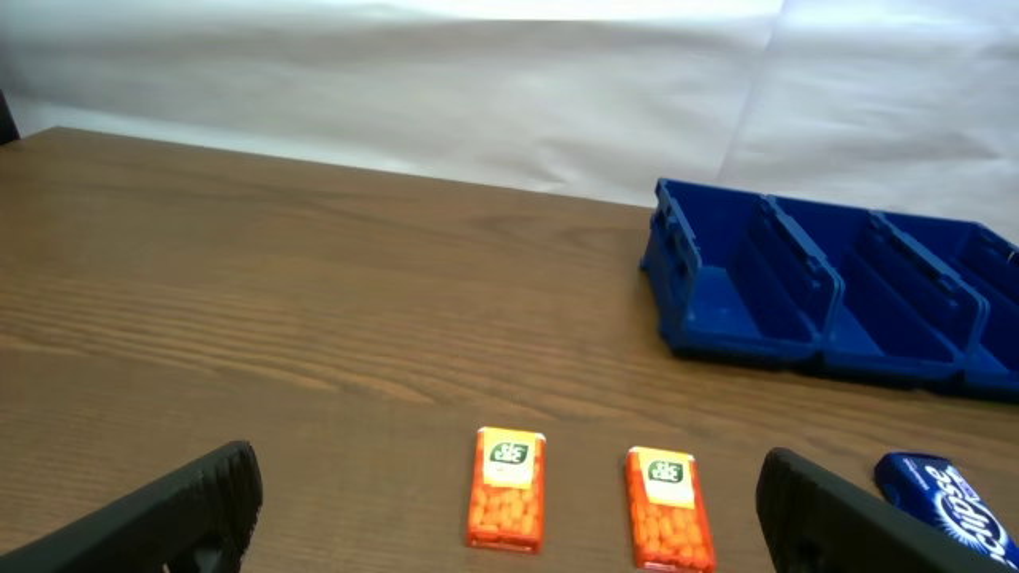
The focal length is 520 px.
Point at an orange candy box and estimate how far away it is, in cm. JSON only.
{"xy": [674, 548], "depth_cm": 25.0}
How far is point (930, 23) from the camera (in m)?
0.48
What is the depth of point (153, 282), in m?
0.39
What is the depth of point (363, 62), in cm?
55.0
